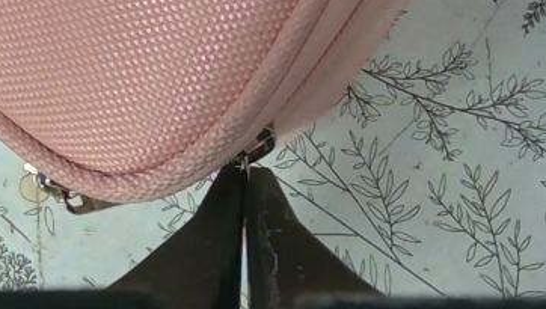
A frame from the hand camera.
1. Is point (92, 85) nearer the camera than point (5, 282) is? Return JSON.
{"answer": true}
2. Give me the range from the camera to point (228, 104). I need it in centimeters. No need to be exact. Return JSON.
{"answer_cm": 12}
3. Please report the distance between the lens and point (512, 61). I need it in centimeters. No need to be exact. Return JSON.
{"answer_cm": 19}
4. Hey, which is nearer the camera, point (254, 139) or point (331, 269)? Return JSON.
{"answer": "point (331, 269)"}
